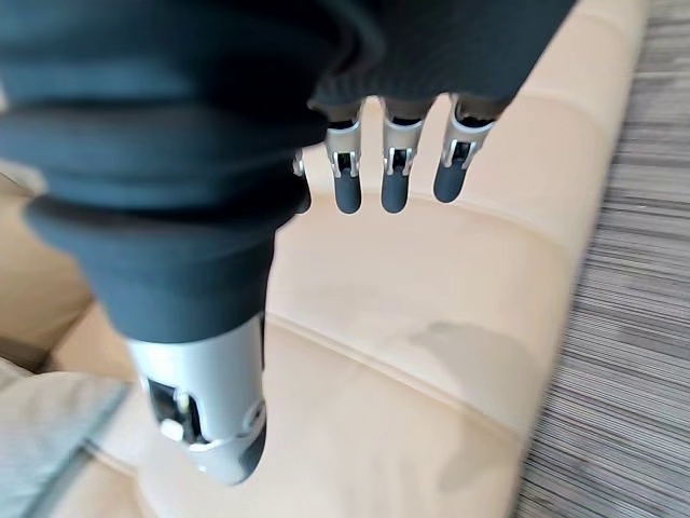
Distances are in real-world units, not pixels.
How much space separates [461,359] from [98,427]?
38.4 centimetres

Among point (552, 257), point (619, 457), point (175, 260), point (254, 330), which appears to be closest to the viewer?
point (175, 260)

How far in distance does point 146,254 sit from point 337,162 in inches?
4.76

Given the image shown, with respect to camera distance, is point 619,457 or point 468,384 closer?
point 468,384

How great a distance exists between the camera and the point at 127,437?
37.4 cm

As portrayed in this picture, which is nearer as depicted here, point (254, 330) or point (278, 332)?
point (254, 330)

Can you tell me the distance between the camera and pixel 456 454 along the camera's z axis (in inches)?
10.51

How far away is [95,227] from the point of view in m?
0.048

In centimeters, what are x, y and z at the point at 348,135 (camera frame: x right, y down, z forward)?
(0.8, -5.7, 13.8)

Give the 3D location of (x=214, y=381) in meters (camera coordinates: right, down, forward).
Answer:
(-0.023, 0.021, 0.067)

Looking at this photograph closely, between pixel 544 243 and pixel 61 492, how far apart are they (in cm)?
54.9

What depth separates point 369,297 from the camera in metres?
0.347

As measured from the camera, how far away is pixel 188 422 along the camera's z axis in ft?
0.229

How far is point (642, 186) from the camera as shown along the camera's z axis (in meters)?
0.708

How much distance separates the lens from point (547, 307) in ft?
1.059

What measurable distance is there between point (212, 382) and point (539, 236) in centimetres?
36.8

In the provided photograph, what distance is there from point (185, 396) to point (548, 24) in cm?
10.0

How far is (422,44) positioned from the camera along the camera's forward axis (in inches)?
2.53

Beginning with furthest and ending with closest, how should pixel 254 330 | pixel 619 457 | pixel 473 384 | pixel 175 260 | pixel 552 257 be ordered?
pixel 619 457
pixel 552 257
pixel 473 384
pixel 254 330
pixel 175 260

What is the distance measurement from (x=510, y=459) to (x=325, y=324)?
194 millimetres

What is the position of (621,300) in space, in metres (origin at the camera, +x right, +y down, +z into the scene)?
(0.531, 0.043, 0.618)

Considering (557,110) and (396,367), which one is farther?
(557,110)

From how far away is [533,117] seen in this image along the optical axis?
39.6 cm
